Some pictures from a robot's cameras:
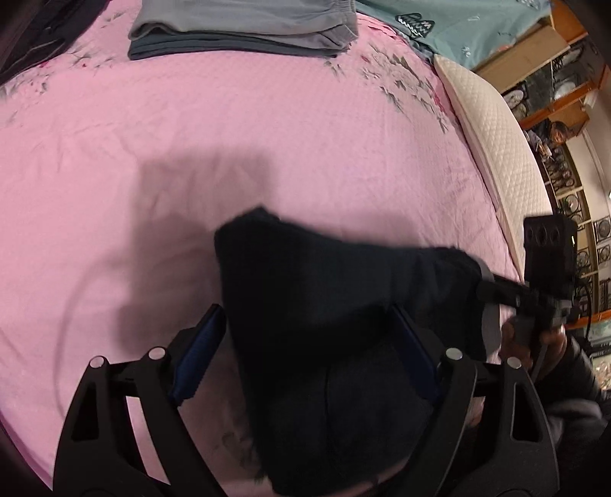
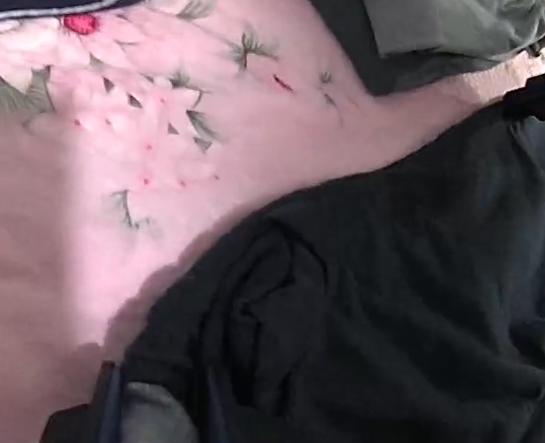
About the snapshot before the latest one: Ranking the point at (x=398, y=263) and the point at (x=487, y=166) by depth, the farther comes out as the point at (x=487, y=166).
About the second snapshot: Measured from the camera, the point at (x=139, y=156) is 0.15 m away.
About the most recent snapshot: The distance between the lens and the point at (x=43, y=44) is 0.15 m.
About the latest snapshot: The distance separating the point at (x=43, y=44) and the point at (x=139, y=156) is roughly 0.06 m.
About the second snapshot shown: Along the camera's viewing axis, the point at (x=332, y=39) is 0.23 m out.
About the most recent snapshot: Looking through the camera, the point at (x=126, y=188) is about 0.15 m away.
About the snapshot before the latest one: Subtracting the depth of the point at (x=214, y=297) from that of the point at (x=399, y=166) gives 0.10 m.
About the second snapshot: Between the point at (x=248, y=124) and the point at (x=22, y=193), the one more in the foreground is the point at (x=22, y=193).
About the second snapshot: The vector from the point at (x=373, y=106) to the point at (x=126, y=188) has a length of 0.15 m.
